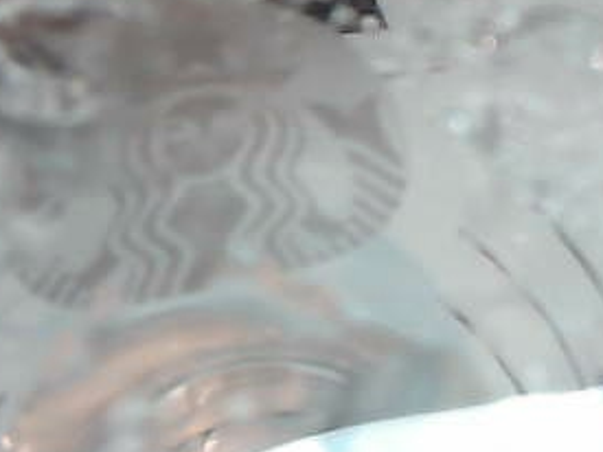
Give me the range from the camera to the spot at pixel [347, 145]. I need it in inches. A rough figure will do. around 9 in
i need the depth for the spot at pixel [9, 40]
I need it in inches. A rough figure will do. around 9 in
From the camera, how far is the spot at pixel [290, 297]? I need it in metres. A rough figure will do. around 0.19 m
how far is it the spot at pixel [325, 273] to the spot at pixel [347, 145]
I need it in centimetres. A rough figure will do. around 4 cm
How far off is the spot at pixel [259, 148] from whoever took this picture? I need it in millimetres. around 215 mm
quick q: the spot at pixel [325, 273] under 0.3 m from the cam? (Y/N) Y
